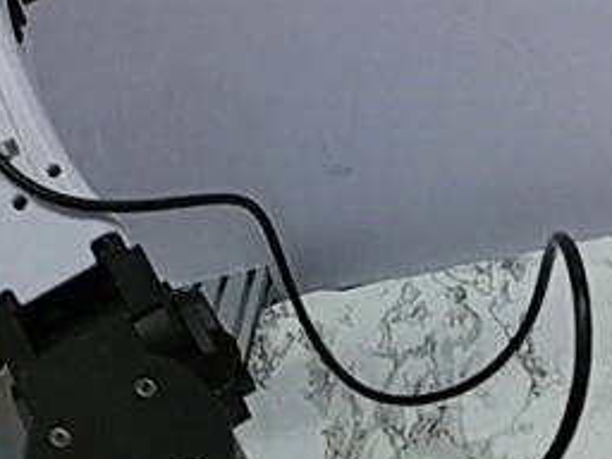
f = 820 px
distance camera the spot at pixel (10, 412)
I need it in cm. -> About 74.3cm.
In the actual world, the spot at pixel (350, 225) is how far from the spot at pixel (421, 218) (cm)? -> Just about 6.8cm.
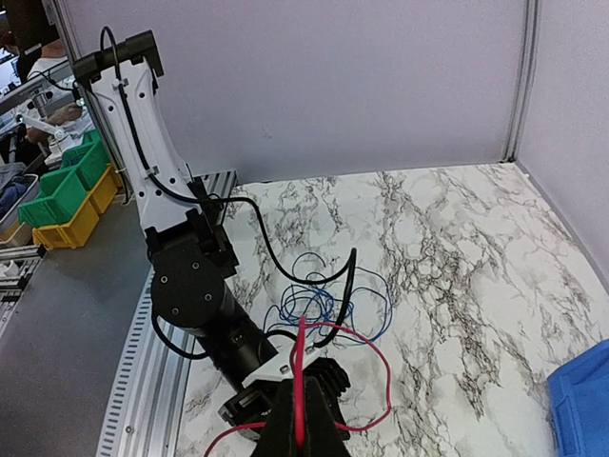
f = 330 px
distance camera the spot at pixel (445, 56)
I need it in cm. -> About 60.0cm.
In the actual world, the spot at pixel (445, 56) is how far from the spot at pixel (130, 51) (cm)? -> Just about 62.5cm.
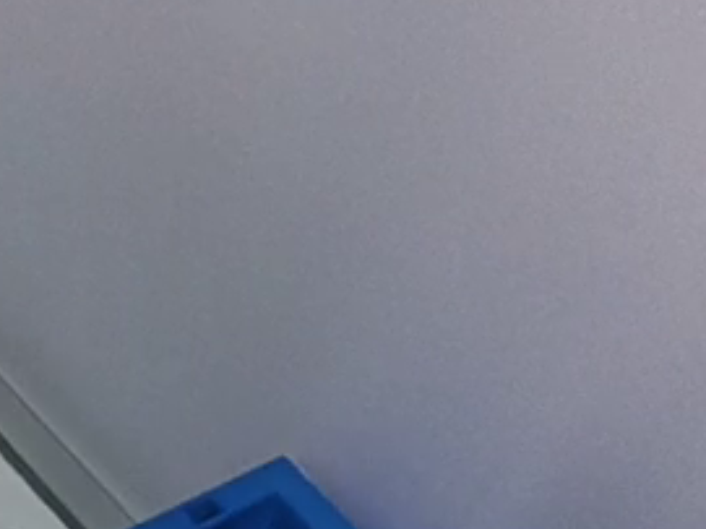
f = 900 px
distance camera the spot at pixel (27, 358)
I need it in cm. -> About 39.3cm.
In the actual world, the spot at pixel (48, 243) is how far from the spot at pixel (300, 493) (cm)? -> Just about 16.3cm.
